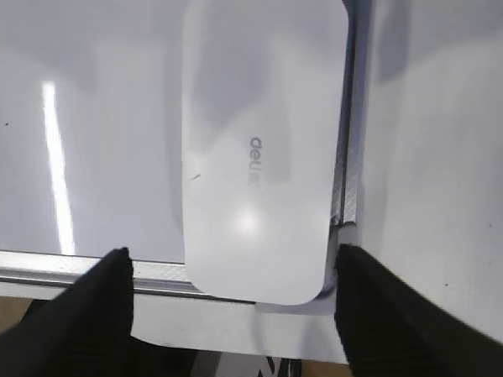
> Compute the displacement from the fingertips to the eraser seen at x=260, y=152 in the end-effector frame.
0.012 meters right, 0.019 meters up and 0.052 meters forward, relative to the hand.
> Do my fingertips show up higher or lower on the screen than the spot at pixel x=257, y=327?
The fingertips are higher in the image.
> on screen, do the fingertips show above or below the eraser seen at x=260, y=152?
The fingertips appear below the eraser seen at x=260, y=152 in the 2D image.
